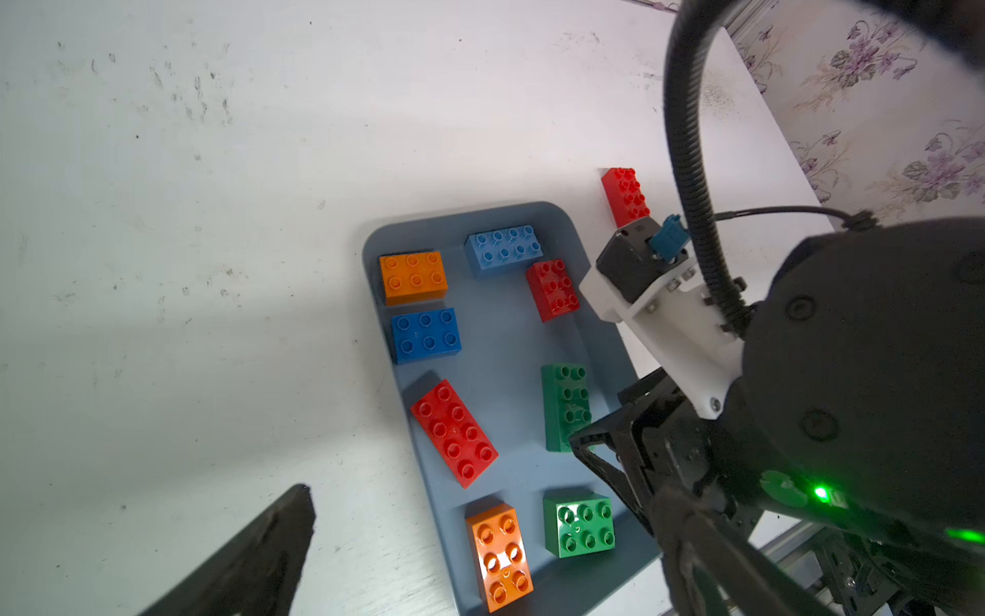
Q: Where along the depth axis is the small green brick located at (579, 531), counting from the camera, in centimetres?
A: ~24.9 cm
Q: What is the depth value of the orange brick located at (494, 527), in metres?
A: ~0.232 m
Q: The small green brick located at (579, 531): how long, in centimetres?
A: ~5.1 cm
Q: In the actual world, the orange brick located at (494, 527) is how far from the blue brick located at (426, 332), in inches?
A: ~5.2 in
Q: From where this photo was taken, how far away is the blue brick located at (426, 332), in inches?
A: ~10.1 in
